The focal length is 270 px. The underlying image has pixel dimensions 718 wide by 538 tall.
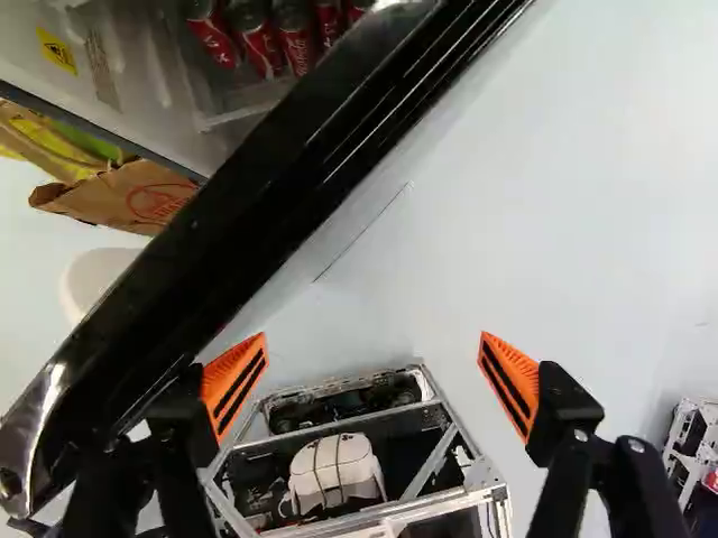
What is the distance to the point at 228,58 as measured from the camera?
16.04 inches

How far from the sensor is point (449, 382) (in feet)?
3.148

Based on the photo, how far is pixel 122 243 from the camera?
2.811 ft

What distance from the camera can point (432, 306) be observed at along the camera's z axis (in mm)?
927

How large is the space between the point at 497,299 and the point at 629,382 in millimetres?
623

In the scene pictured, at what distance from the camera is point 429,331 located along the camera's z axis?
0.935m

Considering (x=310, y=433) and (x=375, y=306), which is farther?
(x=375, y=306)

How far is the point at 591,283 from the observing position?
3.095 feet

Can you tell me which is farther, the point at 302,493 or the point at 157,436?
the point at 302,493

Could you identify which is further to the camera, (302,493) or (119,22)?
(302,493)

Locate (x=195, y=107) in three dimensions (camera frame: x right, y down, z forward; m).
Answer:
(-0.284, -0.283, 0.433)

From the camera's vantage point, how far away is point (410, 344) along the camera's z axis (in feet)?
3.077

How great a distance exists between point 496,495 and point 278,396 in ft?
2.205

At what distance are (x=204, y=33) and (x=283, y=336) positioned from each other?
2.543 feet

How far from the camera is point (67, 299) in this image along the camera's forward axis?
86.3 cm

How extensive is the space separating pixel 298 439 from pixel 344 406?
282 mm

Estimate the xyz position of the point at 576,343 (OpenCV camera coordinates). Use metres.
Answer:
(0.746, 0.229, 0.962)

